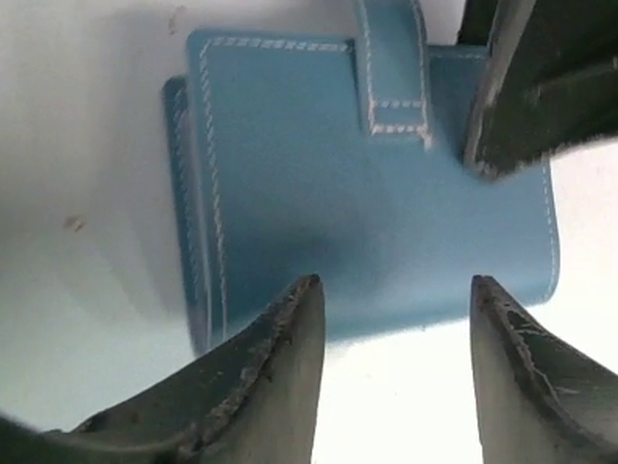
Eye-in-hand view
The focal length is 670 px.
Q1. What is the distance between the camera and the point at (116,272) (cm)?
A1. about 17.2 centimetres

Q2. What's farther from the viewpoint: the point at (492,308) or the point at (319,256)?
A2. the point at (319,256)

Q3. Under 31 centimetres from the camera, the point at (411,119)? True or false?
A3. true

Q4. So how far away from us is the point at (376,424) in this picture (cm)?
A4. about 19.0 centimetres

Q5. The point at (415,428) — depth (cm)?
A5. about 19.4 centimetres

